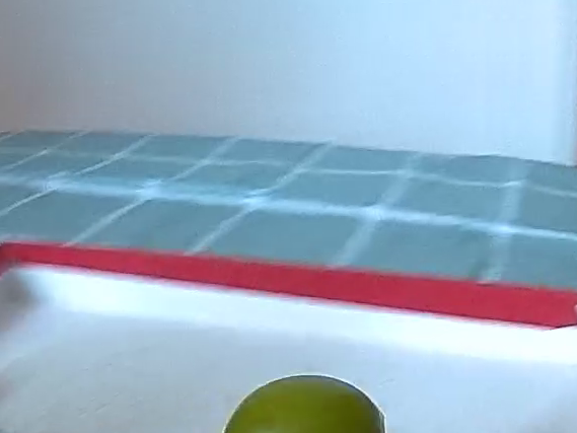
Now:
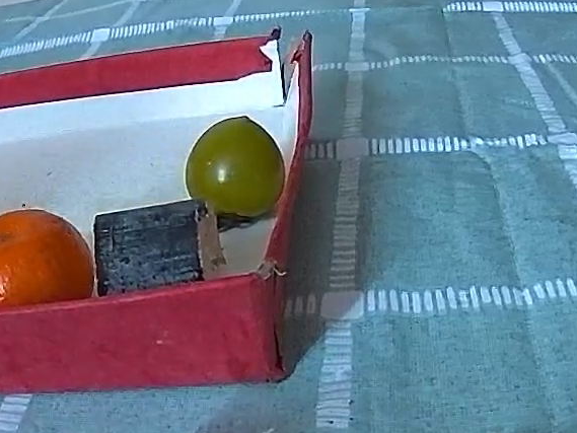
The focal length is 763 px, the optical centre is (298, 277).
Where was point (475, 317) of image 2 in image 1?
out of view
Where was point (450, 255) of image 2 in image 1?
out of view
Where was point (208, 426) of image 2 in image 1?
out of view
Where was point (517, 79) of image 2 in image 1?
out of view
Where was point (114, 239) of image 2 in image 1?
out of view
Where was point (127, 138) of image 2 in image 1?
[431, 367]
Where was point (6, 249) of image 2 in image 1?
out of view
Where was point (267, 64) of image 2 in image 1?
out of view
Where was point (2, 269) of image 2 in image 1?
out of view
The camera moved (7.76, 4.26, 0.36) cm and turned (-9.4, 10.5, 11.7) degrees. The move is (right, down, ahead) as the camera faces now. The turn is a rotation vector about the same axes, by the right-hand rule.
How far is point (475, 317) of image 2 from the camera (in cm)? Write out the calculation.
Match in image 1: out of view, so can't triangulate
Depth by eye ≈ 21.6 cm
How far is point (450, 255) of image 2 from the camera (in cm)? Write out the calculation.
Match in image 1: out of view, so can't triangulate
Depth by eye ≈ 24.5 cm
